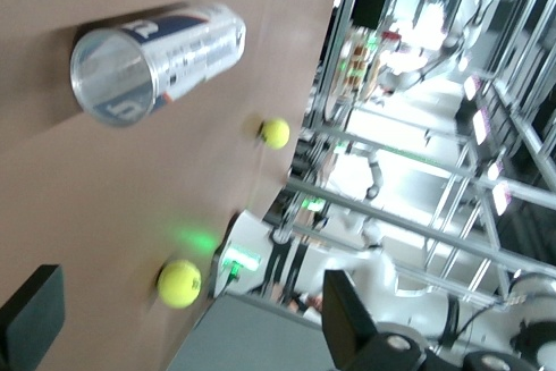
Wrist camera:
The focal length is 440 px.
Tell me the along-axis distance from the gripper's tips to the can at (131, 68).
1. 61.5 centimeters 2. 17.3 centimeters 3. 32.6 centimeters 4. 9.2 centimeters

2.

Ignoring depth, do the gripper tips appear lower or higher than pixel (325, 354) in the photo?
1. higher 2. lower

1.

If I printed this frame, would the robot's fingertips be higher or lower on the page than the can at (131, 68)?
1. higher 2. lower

2.

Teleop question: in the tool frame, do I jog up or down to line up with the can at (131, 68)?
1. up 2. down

1.

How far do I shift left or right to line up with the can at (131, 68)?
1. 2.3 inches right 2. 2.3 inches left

2.

